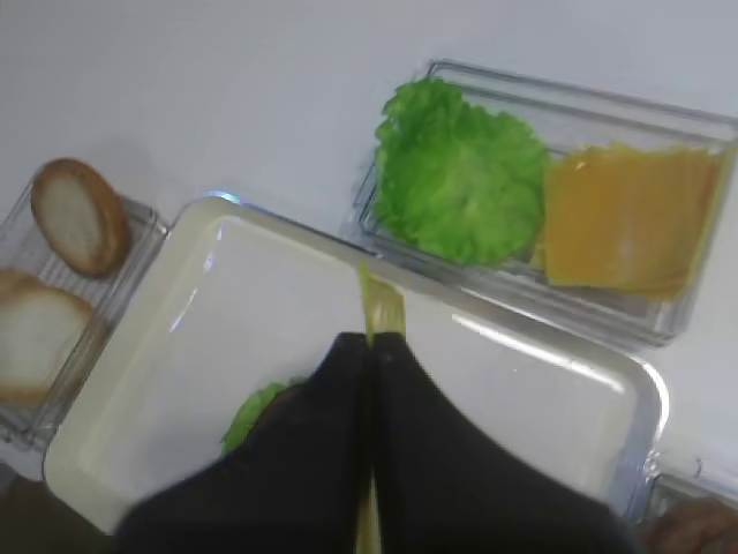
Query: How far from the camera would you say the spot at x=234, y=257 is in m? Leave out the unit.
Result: 0.452
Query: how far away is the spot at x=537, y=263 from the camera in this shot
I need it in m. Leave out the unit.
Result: 0.356
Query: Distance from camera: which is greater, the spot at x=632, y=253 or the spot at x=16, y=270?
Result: spot at x=16, y=270
